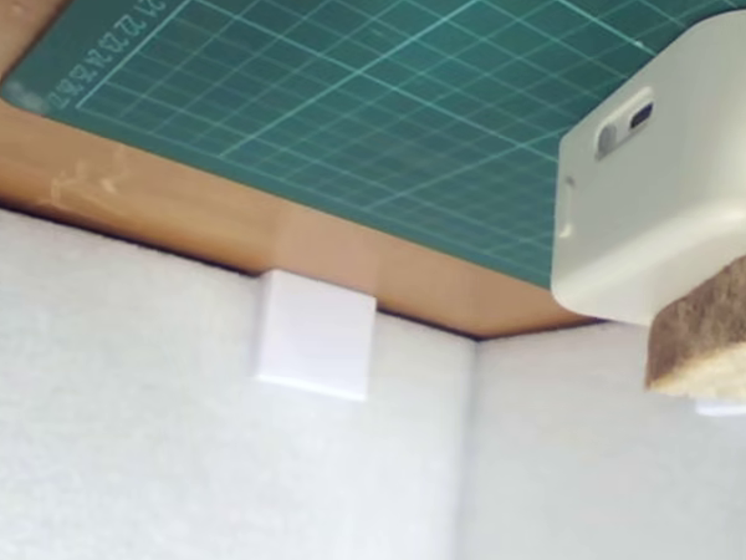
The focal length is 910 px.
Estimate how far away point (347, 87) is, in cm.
30.4
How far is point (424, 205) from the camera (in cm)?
39.4
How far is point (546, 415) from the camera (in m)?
0.543
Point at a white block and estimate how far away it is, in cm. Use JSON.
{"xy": [317, 315], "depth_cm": 52.9}
